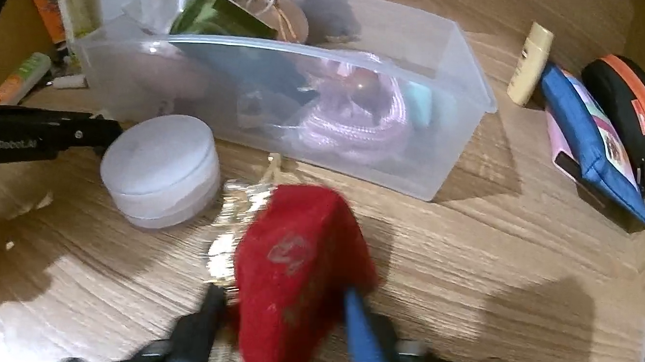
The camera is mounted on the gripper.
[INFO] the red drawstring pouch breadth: 0.065 m
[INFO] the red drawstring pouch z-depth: 0.097 m
